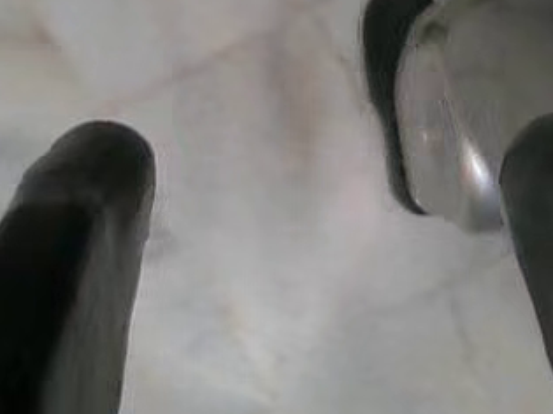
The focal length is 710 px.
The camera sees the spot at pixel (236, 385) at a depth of 66.3 centimeters.
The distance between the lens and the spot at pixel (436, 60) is 30.8 centimeters.
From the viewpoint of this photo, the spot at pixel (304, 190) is 61.0 centimeters away.
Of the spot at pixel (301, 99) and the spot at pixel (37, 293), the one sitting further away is the spot at pixel (301, 99).
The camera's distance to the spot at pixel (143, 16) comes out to 57.2 centimeters.
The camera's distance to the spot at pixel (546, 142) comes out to 9.2 centimeters.
